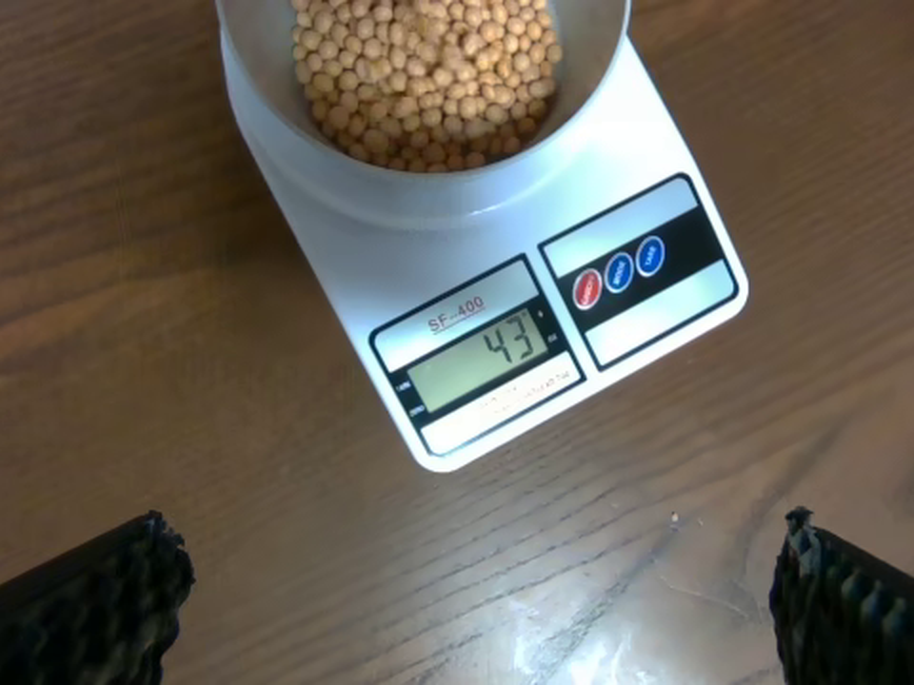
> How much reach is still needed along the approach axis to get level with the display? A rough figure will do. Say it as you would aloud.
Fourteen centimetres.
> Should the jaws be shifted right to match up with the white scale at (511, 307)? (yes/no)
Yes.
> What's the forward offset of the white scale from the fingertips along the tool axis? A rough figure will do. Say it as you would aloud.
Fifteen centimetres.
